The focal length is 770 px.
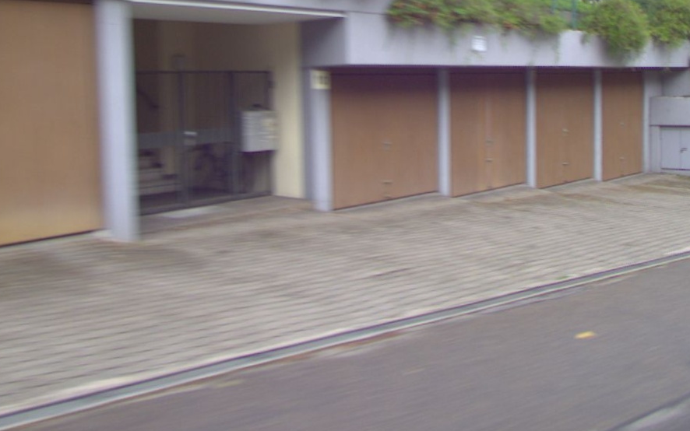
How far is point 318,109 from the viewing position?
36.4 ft

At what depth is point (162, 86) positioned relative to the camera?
41.0 feet

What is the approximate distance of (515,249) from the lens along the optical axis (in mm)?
8515

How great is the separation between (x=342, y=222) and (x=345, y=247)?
1927 mm

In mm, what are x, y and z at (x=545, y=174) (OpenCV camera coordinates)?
(4198, -831, 16042)

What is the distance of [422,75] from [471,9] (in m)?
1.43

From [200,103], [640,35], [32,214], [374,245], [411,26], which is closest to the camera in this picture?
[32,214]

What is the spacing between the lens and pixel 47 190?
7.79 m

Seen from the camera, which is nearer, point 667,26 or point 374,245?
point 374,245

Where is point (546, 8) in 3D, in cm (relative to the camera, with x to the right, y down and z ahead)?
(377, -370, 1402)

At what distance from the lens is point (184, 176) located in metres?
13.0

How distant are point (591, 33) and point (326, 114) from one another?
6.98m

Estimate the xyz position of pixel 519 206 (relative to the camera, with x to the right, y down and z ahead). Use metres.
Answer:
(2.80, -0.14, 12.38)

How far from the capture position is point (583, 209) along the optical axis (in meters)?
12.5

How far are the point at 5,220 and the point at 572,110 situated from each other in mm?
12567

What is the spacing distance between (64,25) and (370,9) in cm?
444

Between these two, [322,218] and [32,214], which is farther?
[322,218]

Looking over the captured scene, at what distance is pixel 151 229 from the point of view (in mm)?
9310

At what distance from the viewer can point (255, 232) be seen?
914 cm

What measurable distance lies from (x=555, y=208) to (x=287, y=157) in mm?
4425

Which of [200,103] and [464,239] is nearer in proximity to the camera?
[464,239]

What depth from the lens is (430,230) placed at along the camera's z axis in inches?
381

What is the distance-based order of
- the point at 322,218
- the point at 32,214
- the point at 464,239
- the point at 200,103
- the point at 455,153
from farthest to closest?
the point at 455,153, the point at 200,103, the point at 322,218, the point at 464,239, the point at 32,214
